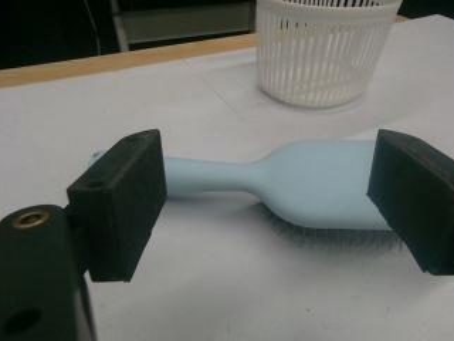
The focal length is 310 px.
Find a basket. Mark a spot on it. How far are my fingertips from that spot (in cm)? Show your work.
Where the fingertips would meet: at (267, 157), depth ≈ 10.8 cm
Basket: at (321, 36), depth ≈ 25.6 cm
Ahead = object depth - fingertip depth = 25.6 - 10.8 = 14.8 cm
Right of the fingertips ≈ 5.1 cm
Down from the fingertips ≈ -10.8 cm
Distance = √(ahead² + right² + down²) = √(14.8² + 5.1² + (-10.8)²) = 19.0 cm
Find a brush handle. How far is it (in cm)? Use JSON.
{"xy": [195, 175], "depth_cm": 18.9}
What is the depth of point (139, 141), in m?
0.097
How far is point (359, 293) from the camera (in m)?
0.168
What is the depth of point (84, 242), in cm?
7.3
